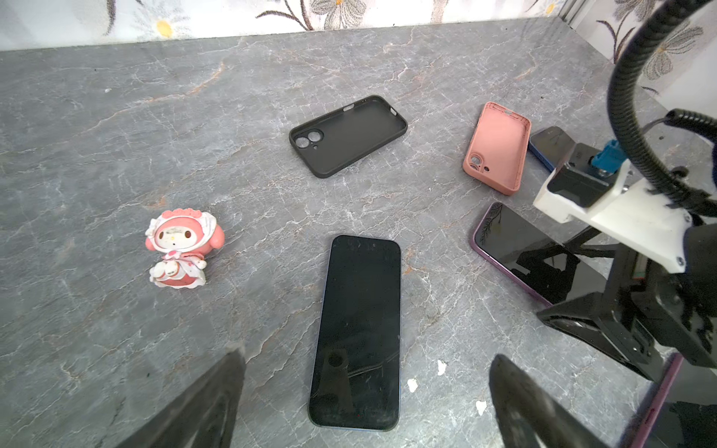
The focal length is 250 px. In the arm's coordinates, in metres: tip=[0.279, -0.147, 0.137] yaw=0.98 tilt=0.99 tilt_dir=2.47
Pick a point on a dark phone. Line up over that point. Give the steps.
Dark phone: at (357, 364)
Spot straight below the gripper: (343, 370)
Offset right in the picture ≈ 0.011 m
Offset up in the picture ≈ 0.004 m
Picture right, in the arm's axes = (cos(yaw), sin(yaw)) = (cos(0.98), sin(0.98)) = (0.557, 0.830)
Picture up, in the arm's axes = (-sin(yaw), cos(yaw)) = (-0.830, 0.557)
Move = offset right × picture right + offset up × picture up = 0.011 × (0.557, 0.830) + 0.004 × (-0.830, 0.557) = (0.003, 0.011) m
Target = tip + move = (0.279, -0.147) + (0.003, 0.011) = (0.282, -0.136) m
Length of the move = √(0.003² + 0.011²) = 0.011 m
Lined up already (within 0.02 m)? 0.011 < 0.02, so yes
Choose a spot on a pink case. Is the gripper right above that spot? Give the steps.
Pink case: at (494, 161)
Spot straight below the gripper: (343, 370)
Offset right in the picture ≈ 0.195 m
Offset up in the picture ≈ 0.233 m
Picture right, in the arm's axes = (cos(yaw), sin(yaw)) = (cos(0.98), sin(0.98)) = (0.557, 0.830)
Picture up, in the arm's axes = (-sin(yaw), cos(yaw)) = (-0.830, 0.557)
Move = offset right × picture right + offset up × picture up = 0.195 × (0.557, 0.830) + 0.233 × (-0.830, 0.557) = (-0.085, 0.292) m
Target = tip + move = (0.279, -0.147) + (-0.085, 0.292) = (0.194, 0.145) m
Length of the move = √((-0.085)² + 0.292²) = 0.304 m
Lined up (within 0.02 m)? 0.304 ≥ 0.02, so no
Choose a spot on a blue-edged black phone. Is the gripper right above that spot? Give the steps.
Blue-edged black phone: at (551, 143)
Spot straight below the gripper: (343, 370)
Offset right in the picture ≈ 0.286 m
Offset up in the picture ≈ 0.265 m
Picture right, in the arm's axes = (cos(yaw), sin(yaw)) = (cos(0.98), sin(0.98)) = (0.557, 0.830)
Picture up, in the arm's axes = (-sin(yaw), cos(yaw)) = (-0.830, 0.557)
Move = offset right × picture right + offset up × picture up = 0.286 × (0.557, 0.830) + 0.265 × (-0.830, 0.557) = (-0.061, 0.385) m
Target = tip + move = (0.279, -0.147) + (-0.061, 0.385) = (0.218, 0.238) m
Length of the move = √((-0.061)² + 0.385²) = 0.390 m
Lined up (within 0.02 m)? 0.390 ≥ 0.02, so no
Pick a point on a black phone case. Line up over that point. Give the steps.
Black phone case: at (367, 123)
Spot straight below the gripper: (343, 370)
Offset right in the picture ≈ 0.021 m
Offset up in the picture ≈ 0.272 m
Picture right, in the arm's axes = (cos(yaw), sin(yaw)) = (cos(0.98), sin(0.98)) = (0.557, 0.830)
Picture up, in the arm's axes = (-sin(yaw), cos(yaw)) = (-0.830, 0.557)
Move = offset right × picture right + offset up × picture up = 0.021 × (0.557, 0.830) + 0.272 × (-0.830, 0.557) = (-0.214, 0.169) m
Target = tip + move = (0.279, -0.147) + (-0.214, 0.169) = (0.065, 0.022) m
Length of the move = √((-0.214)² + 0.169²) = 0.273 m
Lined up already (within 0.02 m)? 0.273 ≥ 0.02, so no
